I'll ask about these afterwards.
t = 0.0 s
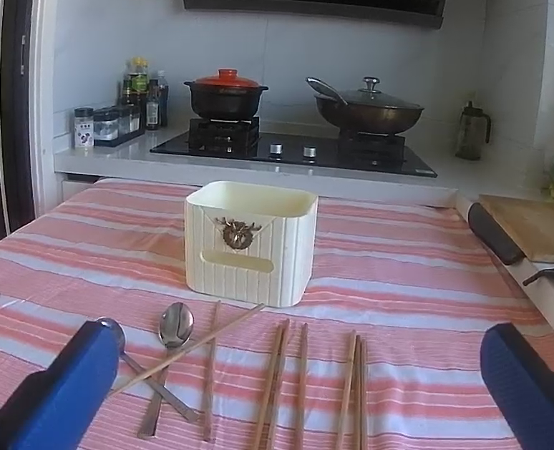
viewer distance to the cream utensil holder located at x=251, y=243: 54 centimeters
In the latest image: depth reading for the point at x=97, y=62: 121 centimeters
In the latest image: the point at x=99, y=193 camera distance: 94 centimeters
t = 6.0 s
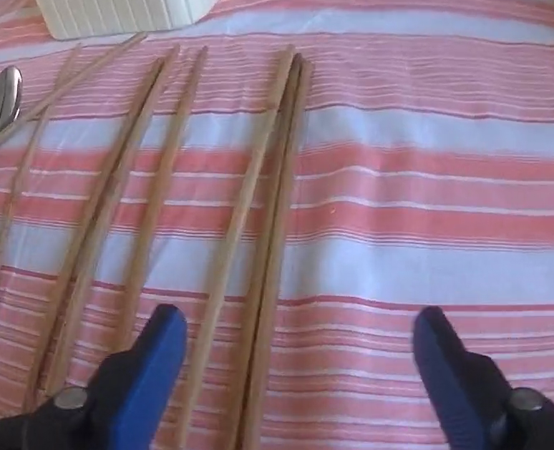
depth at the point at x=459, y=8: 28 centimeters
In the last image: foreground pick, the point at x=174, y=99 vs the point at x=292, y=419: the point at x=292, y=419
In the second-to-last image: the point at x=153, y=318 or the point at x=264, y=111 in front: the point at x=153, y=318
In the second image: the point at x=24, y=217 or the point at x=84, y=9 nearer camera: the point at x=24, y=217
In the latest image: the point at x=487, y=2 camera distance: 28 centimeters
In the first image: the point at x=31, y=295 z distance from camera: 52 centimeters
